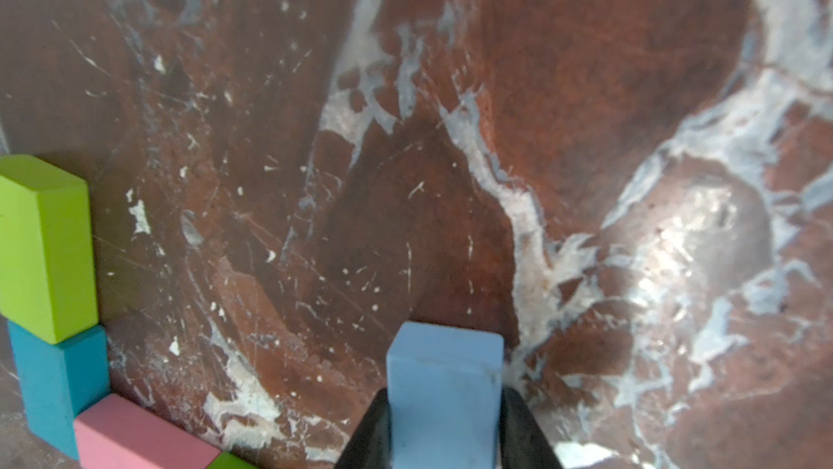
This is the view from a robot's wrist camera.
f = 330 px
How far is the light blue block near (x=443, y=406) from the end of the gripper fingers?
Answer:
1.4 cm
